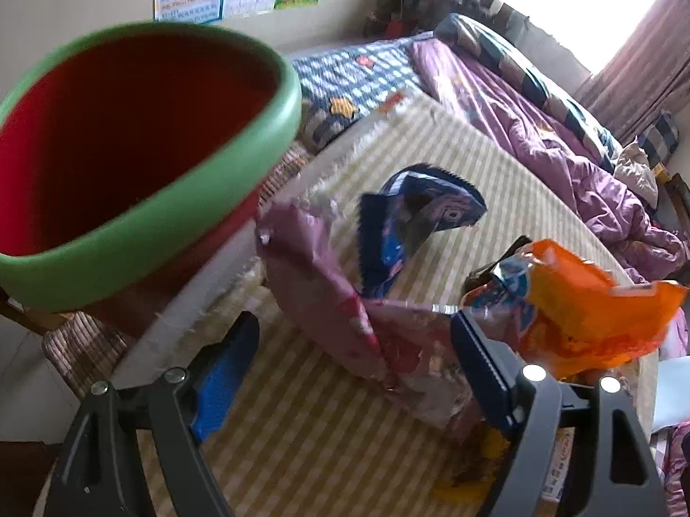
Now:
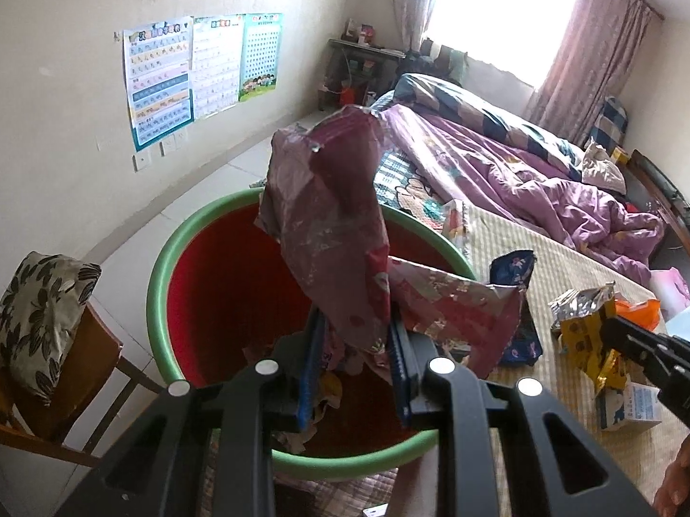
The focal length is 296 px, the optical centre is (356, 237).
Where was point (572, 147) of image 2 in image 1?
[613, 140]
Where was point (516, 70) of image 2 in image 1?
[576, 49]
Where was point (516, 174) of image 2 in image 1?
[543, 141]
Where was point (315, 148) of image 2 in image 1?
moved
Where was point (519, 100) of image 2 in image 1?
[572, 79]
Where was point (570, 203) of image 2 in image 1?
[592, 189]
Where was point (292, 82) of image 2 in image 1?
[337, 2]
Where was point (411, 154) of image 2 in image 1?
[431, 85]
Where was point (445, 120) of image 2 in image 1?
[483, 68]
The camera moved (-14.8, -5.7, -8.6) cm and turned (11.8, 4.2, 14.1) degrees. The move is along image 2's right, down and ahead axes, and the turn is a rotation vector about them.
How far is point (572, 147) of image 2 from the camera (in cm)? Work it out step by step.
In image 1: (613, 140)
Lens distortion: too large to triangulate
Depth ≈ 151.6 cm
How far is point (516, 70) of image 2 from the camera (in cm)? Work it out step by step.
In image 1: (576, 49)
Lens distortion: too large to triangulate
Depth ≈ 212.9 cm
